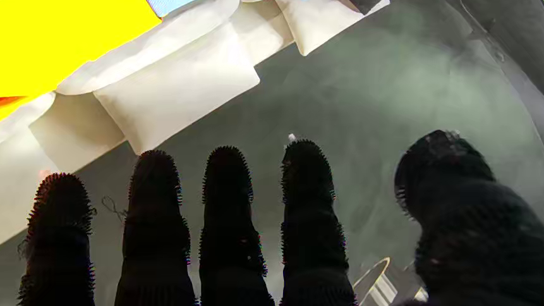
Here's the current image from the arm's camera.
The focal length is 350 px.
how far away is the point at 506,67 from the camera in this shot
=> It's roughly 103.5 cm from the lens.
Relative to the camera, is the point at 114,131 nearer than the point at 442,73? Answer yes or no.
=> yes
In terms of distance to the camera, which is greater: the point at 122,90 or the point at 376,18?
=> That's the point at 376,18.
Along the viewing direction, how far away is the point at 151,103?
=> Looks like 63.1 cm.
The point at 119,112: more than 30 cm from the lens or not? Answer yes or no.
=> yes
